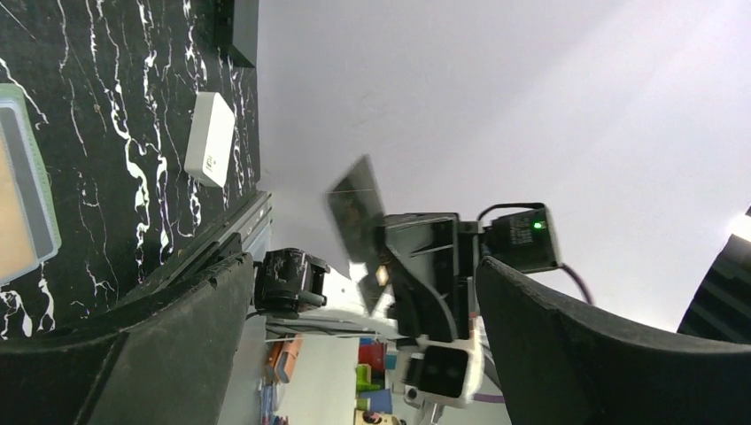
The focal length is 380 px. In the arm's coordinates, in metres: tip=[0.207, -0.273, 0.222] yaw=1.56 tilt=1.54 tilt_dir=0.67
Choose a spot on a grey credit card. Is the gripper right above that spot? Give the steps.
Grey credit card: at (352, 197)
Where the gripper would land: left of the image
Offset right in the image: about 0.013 m
Offset up in the image: about -0.079 m
Image right, in the arm's axes = (cos(yaw), sin(yaw)) = (cos(1.56), sin(1.56)) = (0.011, 1.000)
Image up, in the arm's axes = (-sin(yaw), cos(yaw)) = (-1.000, 0.011)
Move = offset right * image right + offset up * image up = 0.013 * (0.011, 1.000) + (-0.079) * (-1.000, 0.011) = (0.079, 0.012) m
Goal = tip + move = (0.207, -0.273) + (0.079, 0.012) = (0.286, -0.261) m
Length of the move = sqrt(0.079^2 + 0.012^2) = 0.080 m
Lined up (within 0.02 m)? 0.080 >= 0.02, so no
